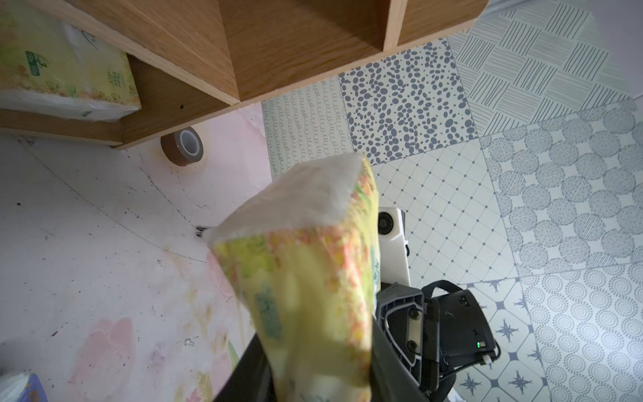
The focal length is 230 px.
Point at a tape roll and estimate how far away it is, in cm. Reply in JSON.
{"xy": [182, 144], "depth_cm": 33.9}
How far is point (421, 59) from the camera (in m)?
0.693
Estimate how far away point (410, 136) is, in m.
0.676
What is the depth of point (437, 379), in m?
0.178
